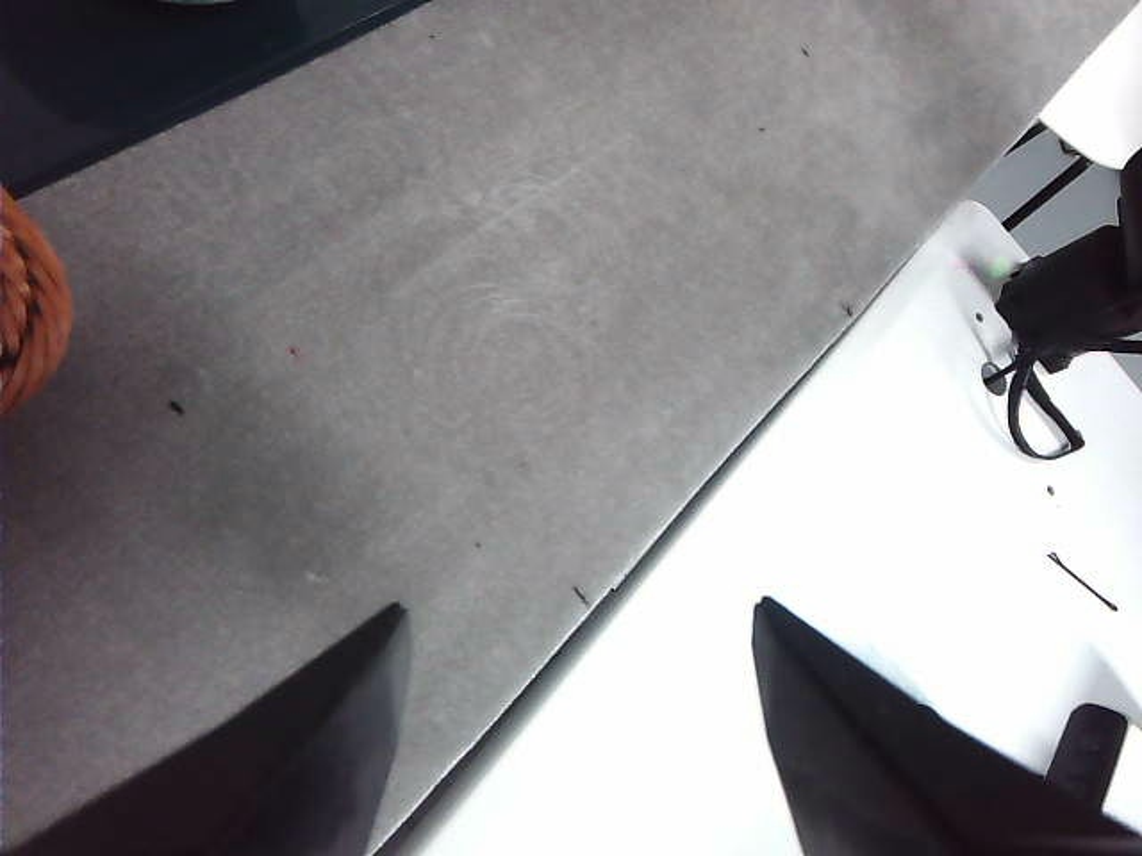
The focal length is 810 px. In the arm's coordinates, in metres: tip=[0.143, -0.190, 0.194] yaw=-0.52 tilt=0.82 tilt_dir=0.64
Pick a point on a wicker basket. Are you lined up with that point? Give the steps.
Wicker basket: at (33, 280)
Going straight down, the gripper lands at: (382, 696)
Error right in the image ≈ -0.109 m
Error up in the image ≈ 0.093 m
Image right, in the arm's axes = (cos(yaw), sin(yaw)) = (cos(-0.52), sin(-0.52)) = (0.868, -0.497)
Image up, in the arm's axes = (-sin(yaw), cos(yaw)) = (0.497, 0.868)
Move = error right * image right + error up * image up = -0.109 * (0.868, -0.497) + 0.093 * (0.497, 0.868) = (-0.048, 0.135) m
New position = tip + move = (0.143, -0.190) + (-0.048, 0.135) = (0.095, -0.055) m
Length of the move = sqrt((-0.048)^2 + 0.135^2) = 0.143 m
Lined up (within 0.02 m)? 0.143 >= 0.02, so no
